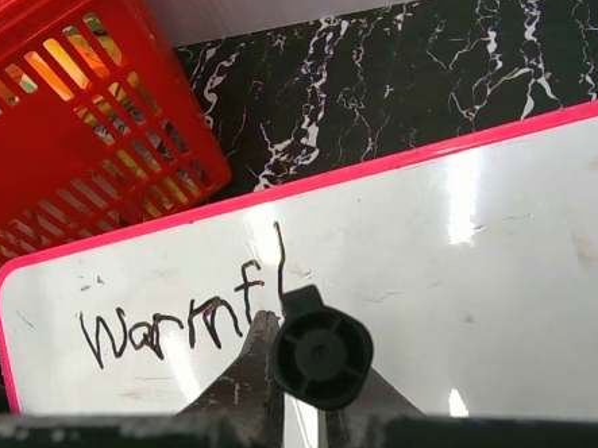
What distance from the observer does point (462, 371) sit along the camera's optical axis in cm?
19.7

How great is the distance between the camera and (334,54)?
0.57 meters

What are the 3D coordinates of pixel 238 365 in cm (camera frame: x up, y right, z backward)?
(-2.8, -1.2, -10.4)

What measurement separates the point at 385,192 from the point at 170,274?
0.11 metres

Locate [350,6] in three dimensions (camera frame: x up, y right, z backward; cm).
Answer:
(24.0, 5.7, -59.9)

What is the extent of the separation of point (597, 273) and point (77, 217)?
0.41 meters

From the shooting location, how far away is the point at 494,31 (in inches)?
19.70

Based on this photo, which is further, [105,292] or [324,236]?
[105,292]

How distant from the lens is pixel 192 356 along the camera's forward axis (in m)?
0.24

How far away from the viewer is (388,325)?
0.684 ft

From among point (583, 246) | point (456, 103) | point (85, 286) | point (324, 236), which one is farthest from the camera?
point (456, 103)

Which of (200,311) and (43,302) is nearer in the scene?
(200,311)

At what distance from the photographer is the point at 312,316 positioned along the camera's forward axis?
0.255 feet

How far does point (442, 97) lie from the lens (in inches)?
18.91

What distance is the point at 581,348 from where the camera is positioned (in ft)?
0.60

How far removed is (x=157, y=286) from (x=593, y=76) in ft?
1.26

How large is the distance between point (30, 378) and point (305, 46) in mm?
455

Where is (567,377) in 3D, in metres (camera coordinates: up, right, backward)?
(-0.055, 0.097, -0.183)

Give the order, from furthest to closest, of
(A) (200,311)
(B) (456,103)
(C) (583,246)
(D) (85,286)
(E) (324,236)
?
1. (B) (456,103)
2. (D) (85,286)
3. (A) (200,311)
4. (E) (324,236)
5. (C) (583,246)

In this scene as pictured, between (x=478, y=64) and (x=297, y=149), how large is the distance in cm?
18.3

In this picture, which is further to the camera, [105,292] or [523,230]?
[105,292]

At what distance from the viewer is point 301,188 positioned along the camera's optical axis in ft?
0.73

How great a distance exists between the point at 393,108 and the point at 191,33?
325 millimetres
